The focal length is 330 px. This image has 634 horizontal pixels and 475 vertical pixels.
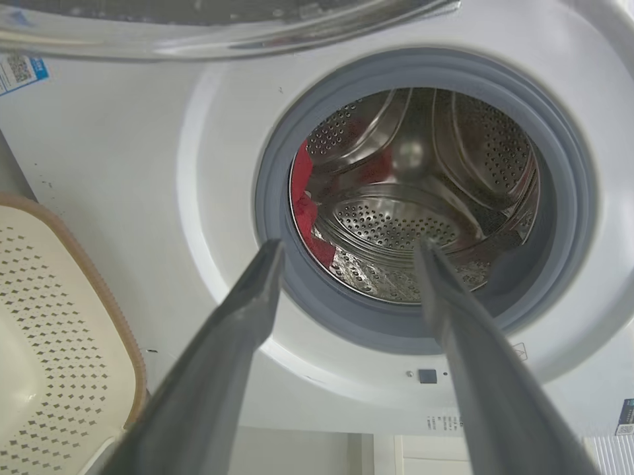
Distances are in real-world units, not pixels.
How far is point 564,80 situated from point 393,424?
45.0cm

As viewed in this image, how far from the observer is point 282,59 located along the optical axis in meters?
0.302

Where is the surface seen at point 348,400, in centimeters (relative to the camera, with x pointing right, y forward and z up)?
(4.3, 44.4, -22.2)

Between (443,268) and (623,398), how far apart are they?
17.31 inches

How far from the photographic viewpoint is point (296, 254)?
43.2 centimetres

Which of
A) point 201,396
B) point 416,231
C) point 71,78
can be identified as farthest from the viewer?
point 416,231

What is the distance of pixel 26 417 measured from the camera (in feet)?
1.380

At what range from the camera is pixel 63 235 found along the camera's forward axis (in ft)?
1.188

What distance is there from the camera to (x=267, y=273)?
94 millimetres

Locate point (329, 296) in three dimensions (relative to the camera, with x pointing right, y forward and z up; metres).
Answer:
(0.018, 0.440, -0.080)

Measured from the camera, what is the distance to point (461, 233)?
71.6 cm

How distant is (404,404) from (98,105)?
50.5cm

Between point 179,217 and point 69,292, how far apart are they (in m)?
0.151

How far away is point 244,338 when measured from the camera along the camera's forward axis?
81mm

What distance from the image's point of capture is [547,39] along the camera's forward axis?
0.769 ft

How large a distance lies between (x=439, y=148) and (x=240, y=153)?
44.6 centimetres

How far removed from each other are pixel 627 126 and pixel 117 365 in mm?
594

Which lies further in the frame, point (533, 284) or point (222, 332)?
point (533, 284)

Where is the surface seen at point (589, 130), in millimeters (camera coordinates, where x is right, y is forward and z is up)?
(236, 250, 93)

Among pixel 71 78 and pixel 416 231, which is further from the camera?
pixel 416 231

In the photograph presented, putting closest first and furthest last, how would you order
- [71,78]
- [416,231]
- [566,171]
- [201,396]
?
[201,396]
[566,171]
[71,78]
[416,231]

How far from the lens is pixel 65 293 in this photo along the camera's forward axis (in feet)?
1.303

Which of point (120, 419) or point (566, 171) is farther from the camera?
point (120, 419)
